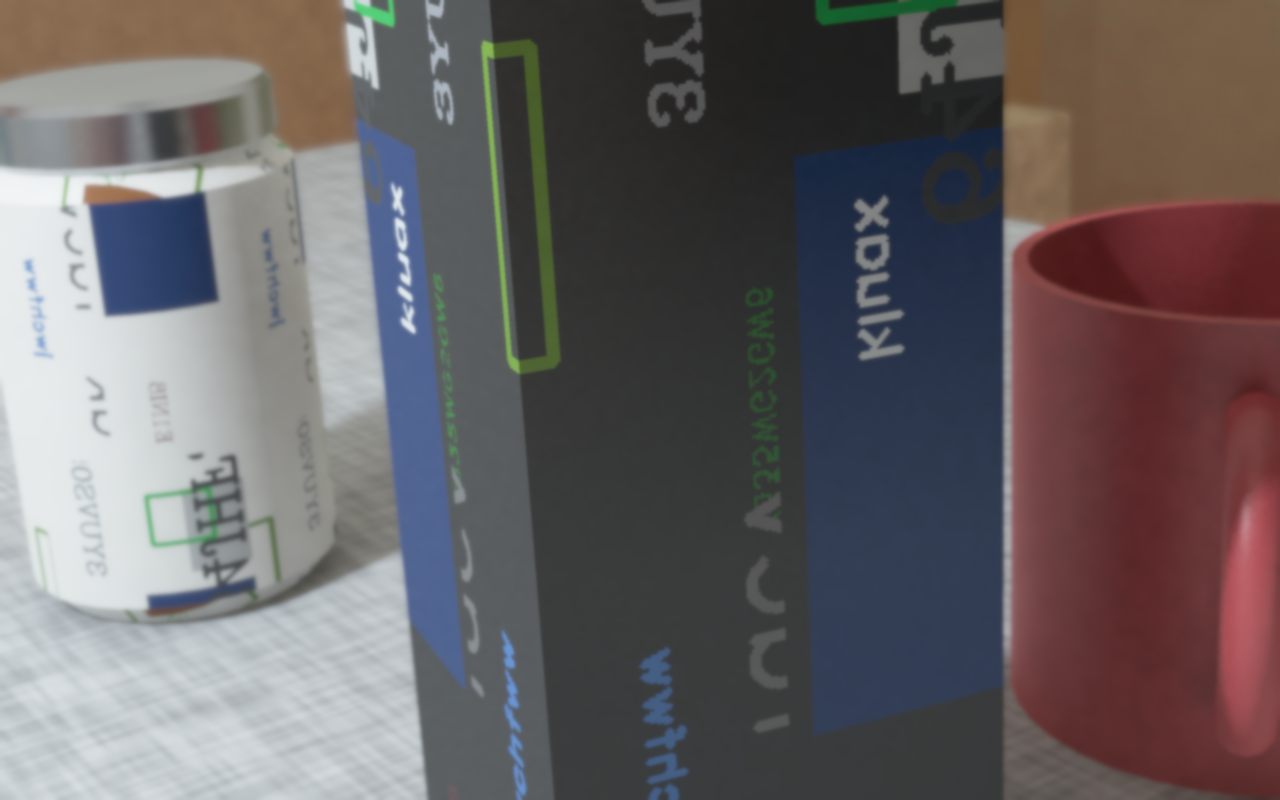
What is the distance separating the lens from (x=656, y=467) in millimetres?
262

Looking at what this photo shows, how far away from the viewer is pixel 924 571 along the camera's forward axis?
0.284 metres

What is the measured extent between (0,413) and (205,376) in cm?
20.4

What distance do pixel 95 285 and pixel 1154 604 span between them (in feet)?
0.750

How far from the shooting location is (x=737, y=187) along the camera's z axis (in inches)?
10.04

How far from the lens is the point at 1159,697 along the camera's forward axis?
35.6 centimetres

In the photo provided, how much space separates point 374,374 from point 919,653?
36.5 centimetres

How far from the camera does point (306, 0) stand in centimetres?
234.6

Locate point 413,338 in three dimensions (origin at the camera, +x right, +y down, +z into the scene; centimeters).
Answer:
(-3.4, -0.9, 29.5)

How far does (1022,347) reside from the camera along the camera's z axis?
36.8 centimetres

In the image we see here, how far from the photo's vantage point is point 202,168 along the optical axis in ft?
1.403

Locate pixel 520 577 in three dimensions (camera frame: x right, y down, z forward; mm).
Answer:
(-16, 24, 266)

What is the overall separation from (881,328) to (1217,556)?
0.347ft

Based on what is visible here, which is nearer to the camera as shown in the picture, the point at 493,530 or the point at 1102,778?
the point at 493,530

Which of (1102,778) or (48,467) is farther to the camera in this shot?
(48,467)

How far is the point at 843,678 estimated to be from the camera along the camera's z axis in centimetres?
28.3

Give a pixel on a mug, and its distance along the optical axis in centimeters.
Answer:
(1150, 490), 34.5 centimeters

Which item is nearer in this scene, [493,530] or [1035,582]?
[493,530]
